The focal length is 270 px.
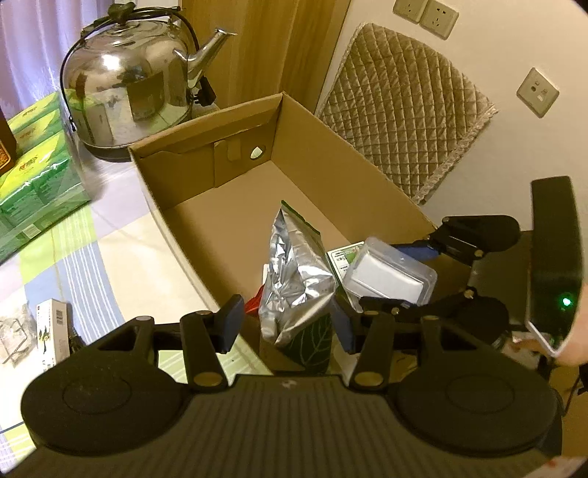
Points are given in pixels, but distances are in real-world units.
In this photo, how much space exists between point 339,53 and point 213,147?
64.4cm

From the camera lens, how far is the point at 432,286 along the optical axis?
0.226m

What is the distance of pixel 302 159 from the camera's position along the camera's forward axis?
37.2 centimetres

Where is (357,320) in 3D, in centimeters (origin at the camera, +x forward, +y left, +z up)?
(10.2, -2.7, -3.4)

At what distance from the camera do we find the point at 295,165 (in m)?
0.391

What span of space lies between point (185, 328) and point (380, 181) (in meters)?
0.255

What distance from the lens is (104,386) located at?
0.048m

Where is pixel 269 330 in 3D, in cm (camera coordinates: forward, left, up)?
(21.4, 1.6, -7.8)

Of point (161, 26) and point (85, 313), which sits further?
point (161, 26)

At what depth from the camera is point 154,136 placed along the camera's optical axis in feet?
0.820

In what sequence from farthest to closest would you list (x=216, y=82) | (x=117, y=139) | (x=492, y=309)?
(x=216, y=82)
(x=117, y=139)
(x=492, y=309)

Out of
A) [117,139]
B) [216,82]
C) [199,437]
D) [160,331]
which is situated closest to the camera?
[199,437]

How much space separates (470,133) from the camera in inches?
18.92

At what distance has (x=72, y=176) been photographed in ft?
0.891

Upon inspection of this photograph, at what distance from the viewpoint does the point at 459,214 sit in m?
0.686

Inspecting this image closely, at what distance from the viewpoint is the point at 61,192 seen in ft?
0.885

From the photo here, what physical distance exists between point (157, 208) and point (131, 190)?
0.197m

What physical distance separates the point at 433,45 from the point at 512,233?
0.592 meters

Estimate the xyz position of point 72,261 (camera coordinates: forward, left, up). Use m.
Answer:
(0.282, 0.290, -0.036)

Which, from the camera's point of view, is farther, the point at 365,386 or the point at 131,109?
the point at 131,109

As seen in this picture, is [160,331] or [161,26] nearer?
[160,331]

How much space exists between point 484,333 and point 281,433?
0.161 meters

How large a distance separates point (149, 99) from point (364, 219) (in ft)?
1.184
